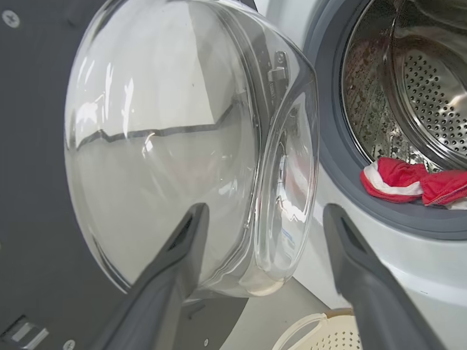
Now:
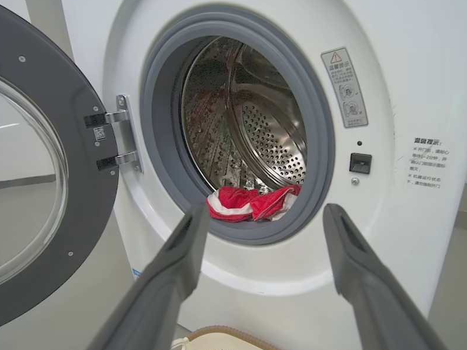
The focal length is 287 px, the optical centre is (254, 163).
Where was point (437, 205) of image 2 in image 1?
out of view
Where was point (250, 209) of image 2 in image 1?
[419, 189]
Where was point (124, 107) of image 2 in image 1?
[283, 65]
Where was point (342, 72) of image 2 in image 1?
out of view
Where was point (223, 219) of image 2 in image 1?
[384, 198]
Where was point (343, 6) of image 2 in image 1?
out of view
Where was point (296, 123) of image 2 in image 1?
out of view
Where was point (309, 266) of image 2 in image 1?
out of view
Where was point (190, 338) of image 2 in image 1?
[328, 315]
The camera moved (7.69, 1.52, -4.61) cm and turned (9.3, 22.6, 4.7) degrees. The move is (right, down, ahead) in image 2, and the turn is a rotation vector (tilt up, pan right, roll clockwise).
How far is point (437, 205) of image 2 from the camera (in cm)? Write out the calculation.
Same point in image 1: out of view, so can't triangulate
Depth ~ 27.3 cm
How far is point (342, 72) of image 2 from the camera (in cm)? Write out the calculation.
Same point in image 1: out of view, so can't triangulate
Depth ~ 29.7 cm
